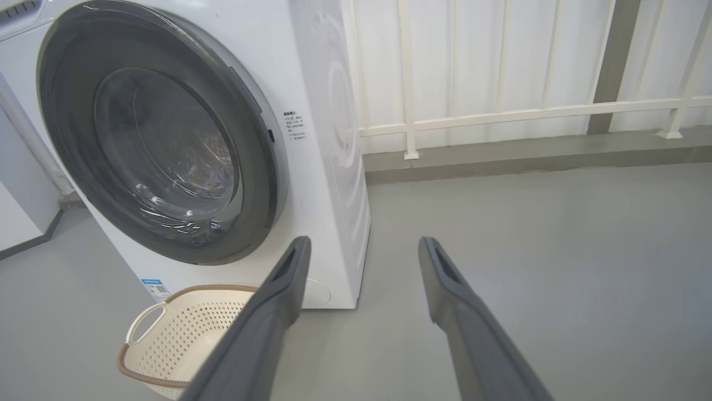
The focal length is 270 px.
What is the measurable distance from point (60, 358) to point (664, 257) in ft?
5.066

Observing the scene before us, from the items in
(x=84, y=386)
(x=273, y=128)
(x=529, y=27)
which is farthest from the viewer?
(x=529, y=27)

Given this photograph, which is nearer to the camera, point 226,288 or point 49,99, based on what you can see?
point 49,99

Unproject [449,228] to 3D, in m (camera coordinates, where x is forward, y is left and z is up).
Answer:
(0.907, -0.310, -0.106)

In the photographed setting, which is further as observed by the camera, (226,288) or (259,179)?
(226,288)

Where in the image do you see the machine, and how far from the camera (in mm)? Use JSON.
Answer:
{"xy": [333, 166], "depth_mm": 524}

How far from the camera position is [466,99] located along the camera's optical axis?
1.185 m

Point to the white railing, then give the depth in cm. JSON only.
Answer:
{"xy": [500, 115], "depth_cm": 116.9}

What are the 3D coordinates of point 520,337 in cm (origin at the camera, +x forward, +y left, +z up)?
(54.0, -33.0, -28.1)

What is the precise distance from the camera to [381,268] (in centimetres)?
78.8

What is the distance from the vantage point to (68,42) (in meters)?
0.397

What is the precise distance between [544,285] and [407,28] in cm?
98.0

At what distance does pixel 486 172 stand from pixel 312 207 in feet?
3.189

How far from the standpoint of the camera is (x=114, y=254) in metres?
1.067

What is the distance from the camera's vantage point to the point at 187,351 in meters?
0.630

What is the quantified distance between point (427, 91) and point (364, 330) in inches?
39.00

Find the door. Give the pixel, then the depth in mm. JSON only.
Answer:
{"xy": [161, 150], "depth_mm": 566}

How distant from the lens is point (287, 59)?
0.392 m

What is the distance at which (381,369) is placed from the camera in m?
0.528

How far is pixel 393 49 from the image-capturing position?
1.131 m
